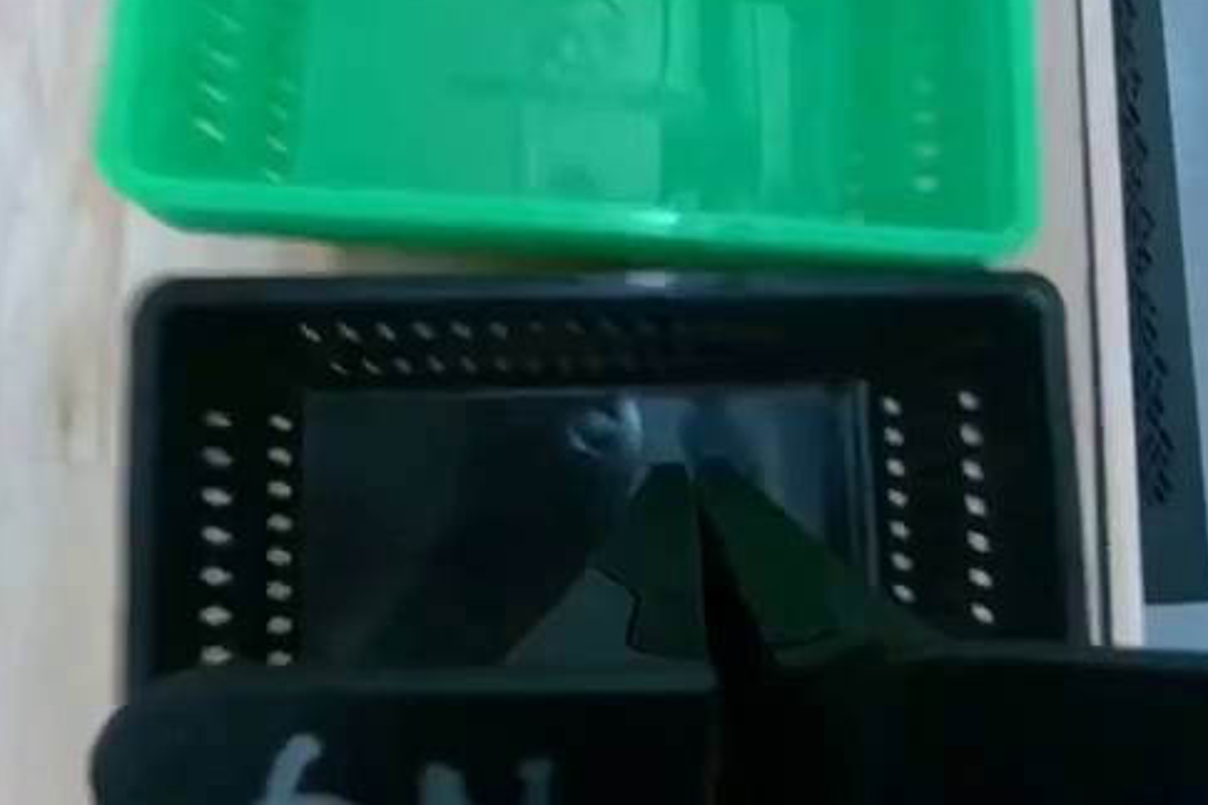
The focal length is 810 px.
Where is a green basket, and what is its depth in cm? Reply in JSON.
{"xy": [671, 83], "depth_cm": 20.1}
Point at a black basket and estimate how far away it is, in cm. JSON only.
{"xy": [910, 365], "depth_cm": 17.2}
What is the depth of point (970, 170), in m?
0.15
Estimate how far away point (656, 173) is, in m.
0.20
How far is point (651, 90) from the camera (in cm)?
20.1
